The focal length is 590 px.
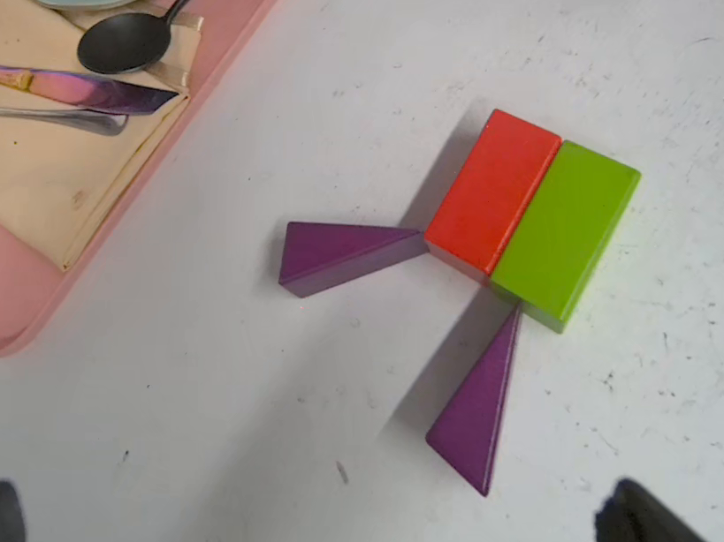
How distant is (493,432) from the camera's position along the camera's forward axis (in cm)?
22.3

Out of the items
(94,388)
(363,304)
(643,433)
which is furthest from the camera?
(94,388)

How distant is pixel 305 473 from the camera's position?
0.265m

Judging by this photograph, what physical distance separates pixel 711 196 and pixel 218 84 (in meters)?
0.239

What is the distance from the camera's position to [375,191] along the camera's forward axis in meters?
0.283

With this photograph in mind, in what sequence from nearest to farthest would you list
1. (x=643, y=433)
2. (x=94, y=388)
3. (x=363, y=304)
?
(x=643, y=433)
(x=363, y=304)
(x=94, y=388)

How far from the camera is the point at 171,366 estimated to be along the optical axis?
0.290 m

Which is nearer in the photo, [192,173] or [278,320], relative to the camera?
[278,320]

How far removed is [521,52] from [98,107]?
0.234m

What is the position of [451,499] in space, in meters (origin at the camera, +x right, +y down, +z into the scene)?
(0.033, 0.079, 0.249)

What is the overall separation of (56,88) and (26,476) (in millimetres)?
202

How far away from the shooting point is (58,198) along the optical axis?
0.301 meters

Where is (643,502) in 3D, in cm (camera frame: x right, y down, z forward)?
(3.9, 3.0, 9.6)

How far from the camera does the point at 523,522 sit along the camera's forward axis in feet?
0.795

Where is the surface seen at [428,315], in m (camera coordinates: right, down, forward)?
(0.027, 0.016, 0.265)

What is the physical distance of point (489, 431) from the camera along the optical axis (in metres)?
0.222

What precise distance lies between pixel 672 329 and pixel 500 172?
3.27 inches

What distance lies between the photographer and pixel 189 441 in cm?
28.0

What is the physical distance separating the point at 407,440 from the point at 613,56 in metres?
0.181

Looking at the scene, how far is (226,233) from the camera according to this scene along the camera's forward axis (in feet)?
0.976

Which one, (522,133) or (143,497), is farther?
(143,497)

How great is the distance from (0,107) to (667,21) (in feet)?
1.229
